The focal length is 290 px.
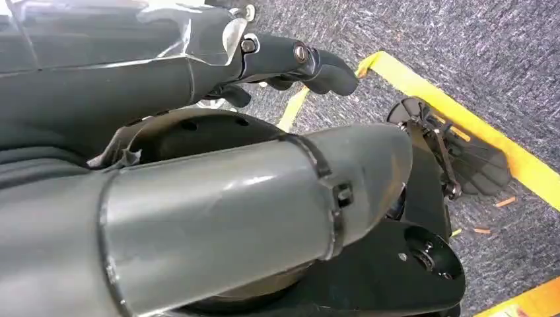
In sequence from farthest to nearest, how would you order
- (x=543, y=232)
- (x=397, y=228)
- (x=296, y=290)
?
(x=543, y=232)
(x=397, y=228)
(x=296, y=290)

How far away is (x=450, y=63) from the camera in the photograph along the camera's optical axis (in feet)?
1.828

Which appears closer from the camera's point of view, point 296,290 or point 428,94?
point 296,290

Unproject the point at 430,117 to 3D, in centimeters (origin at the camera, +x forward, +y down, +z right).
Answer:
(56.8, -8.6, 30.1)

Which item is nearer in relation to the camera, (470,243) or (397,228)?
(397,228)

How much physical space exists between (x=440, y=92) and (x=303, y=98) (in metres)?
0.358

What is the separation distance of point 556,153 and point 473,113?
14.0cm

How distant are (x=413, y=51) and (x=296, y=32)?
12.68 inches

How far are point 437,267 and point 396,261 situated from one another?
0.061 meters

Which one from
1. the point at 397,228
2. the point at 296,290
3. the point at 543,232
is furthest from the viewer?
the point at 543,232

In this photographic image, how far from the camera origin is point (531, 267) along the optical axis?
20.32 inches

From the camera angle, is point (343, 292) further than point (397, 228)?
No

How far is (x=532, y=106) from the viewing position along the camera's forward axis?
491 mm

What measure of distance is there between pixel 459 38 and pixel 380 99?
0.189 meters

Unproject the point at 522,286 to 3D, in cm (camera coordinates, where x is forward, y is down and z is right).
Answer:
(53.5, 23.7, 45.7)

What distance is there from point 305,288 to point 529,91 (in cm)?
57.2

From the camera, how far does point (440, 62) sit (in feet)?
1.869

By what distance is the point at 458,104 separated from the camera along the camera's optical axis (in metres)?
0.556

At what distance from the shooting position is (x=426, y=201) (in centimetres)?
29.2

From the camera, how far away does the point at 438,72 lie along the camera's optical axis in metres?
0.575

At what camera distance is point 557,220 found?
47.6cm

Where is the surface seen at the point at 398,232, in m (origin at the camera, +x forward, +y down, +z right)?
(0.219, 0.055, 0.091)

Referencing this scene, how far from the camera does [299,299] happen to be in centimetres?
14.0
